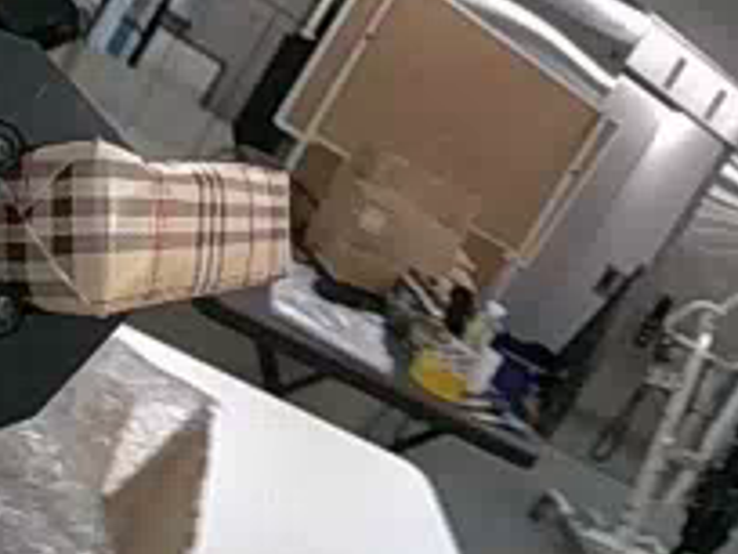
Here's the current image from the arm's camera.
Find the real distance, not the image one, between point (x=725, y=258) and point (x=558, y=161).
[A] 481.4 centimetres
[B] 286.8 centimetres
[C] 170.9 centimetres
C
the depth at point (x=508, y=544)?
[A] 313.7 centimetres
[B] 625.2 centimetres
A
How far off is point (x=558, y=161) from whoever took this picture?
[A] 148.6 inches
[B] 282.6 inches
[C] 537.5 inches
A
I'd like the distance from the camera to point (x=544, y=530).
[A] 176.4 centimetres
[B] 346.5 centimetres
B
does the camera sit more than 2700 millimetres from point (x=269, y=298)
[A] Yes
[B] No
B
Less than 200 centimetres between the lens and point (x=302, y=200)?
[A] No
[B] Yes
A
